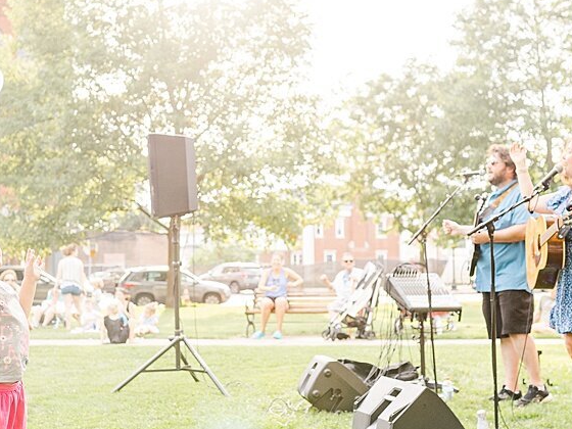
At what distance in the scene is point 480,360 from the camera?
11729 millimetres

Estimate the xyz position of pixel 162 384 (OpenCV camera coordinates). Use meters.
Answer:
(-1.32, 1.82, 9.42)

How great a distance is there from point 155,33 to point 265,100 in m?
3.63

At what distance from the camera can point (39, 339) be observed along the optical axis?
1586cm

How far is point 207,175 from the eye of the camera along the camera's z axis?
2450 centimetres

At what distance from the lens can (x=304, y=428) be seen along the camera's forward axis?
22.2 ft

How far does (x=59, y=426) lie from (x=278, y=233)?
19.1 metres

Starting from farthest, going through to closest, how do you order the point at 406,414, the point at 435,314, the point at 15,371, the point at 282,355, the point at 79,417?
the point at 282,355 > the point at 435,314 > the point at 79,417 > the point at 406,414 > the point at 15,371

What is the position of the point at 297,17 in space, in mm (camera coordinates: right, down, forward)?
(326, -5627, 25323)

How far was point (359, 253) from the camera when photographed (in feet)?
225

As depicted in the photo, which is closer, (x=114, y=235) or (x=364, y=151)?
(x=364, y=151)

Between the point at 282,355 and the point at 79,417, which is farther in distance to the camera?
the point at 282,355

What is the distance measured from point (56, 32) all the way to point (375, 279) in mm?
14195

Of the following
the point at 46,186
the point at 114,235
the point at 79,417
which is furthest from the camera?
the point at 114,235

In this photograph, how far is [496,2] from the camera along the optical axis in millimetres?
28054

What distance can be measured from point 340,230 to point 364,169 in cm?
3913

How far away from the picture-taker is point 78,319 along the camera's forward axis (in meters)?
19.4

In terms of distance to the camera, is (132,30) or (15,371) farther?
(132,30)

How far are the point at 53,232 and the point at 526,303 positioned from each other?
1917 centimetres

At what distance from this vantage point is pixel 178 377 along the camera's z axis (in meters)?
10.0

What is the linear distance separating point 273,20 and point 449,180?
7715 mm

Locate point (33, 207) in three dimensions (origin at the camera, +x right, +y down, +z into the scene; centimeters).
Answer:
(-722, -19, 2482)

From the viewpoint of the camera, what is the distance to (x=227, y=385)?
368 inches
